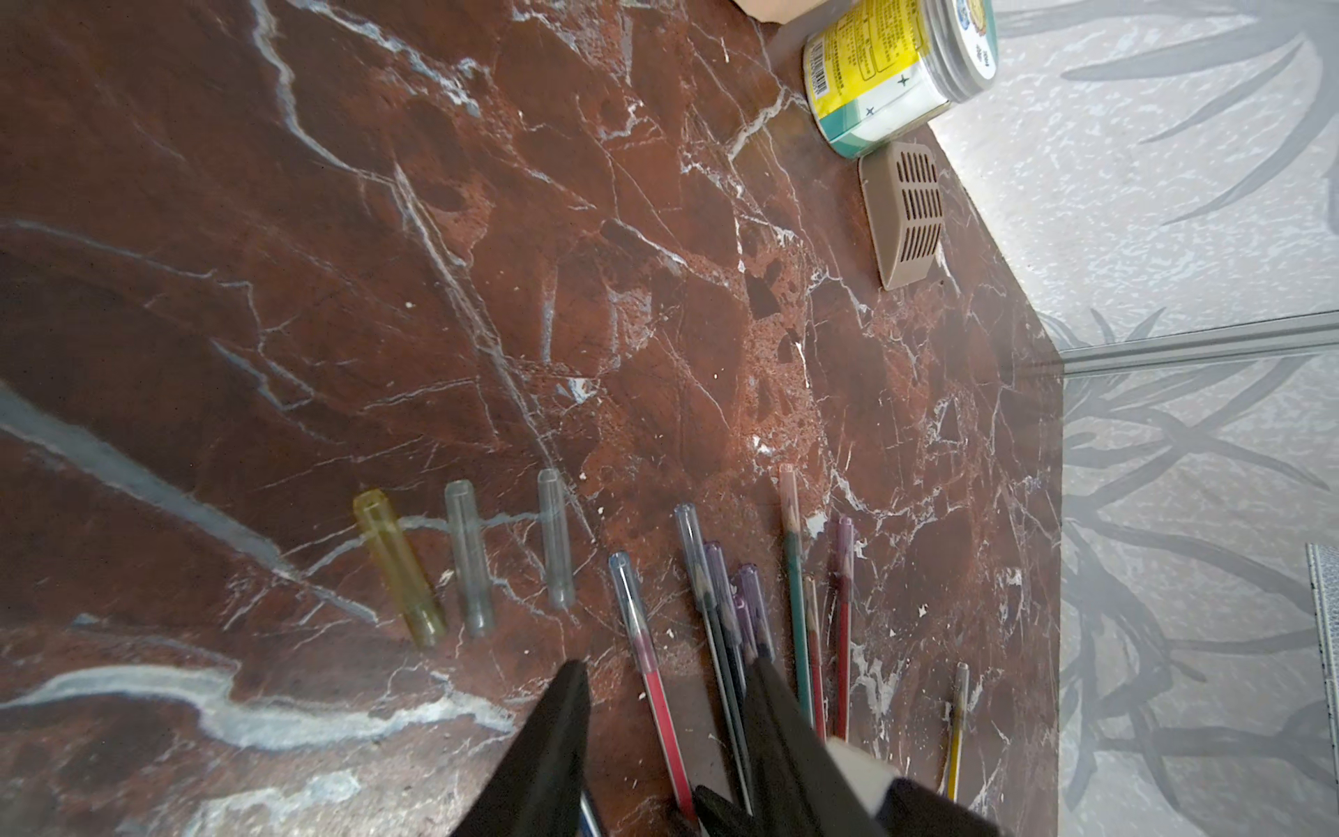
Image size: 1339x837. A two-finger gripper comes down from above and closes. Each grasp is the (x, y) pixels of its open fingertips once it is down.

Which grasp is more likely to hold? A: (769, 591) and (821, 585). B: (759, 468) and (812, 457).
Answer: A

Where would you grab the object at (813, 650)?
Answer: [[769, 608], [822, 583]]

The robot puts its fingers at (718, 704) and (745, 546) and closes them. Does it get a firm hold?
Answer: No

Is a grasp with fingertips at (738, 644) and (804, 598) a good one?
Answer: No

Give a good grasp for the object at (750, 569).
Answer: [[673, 651], [775, 585]]

